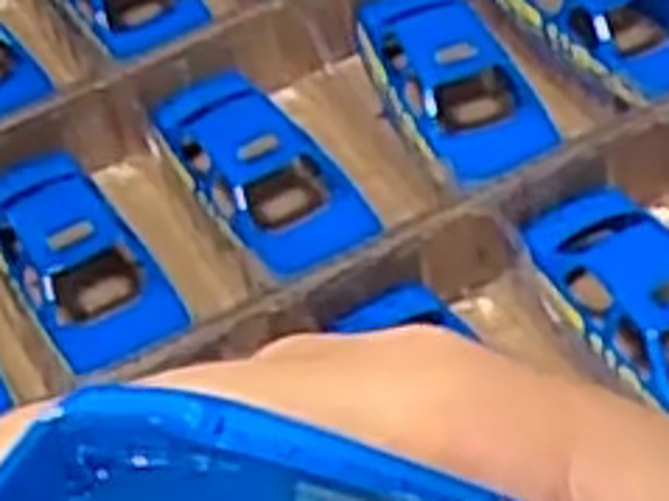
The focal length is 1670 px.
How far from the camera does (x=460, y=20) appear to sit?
2.240 feet

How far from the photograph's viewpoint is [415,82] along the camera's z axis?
2.241ft

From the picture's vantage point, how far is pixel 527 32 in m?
0.697

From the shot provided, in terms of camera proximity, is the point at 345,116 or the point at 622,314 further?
the point at 345,116

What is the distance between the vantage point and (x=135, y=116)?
677 millimetres

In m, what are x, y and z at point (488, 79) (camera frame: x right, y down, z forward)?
(0.063, -0.070, 0.682)

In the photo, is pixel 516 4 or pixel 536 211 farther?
pixel 516 4

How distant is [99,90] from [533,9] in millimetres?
185

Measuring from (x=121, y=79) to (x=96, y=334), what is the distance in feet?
0.423

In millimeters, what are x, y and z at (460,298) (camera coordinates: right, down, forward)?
(46, 17, 617)

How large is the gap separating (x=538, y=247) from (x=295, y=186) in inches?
4.53

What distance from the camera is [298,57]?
705 millimetres

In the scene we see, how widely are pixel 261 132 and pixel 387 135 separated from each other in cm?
6.4

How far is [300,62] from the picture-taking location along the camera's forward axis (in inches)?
27.85

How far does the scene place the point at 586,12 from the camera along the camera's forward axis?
0.698 meters

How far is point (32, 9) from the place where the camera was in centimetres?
76.0

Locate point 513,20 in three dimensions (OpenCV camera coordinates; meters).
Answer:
(0.074, -0.096, 0.697)

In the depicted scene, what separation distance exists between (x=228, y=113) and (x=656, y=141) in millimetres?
165

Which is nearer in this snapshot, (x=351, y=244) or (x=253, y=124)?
(x=351, y=244)

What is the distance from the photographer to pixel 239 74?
0.684 meters

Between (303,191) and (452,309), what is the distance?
0.093 meters
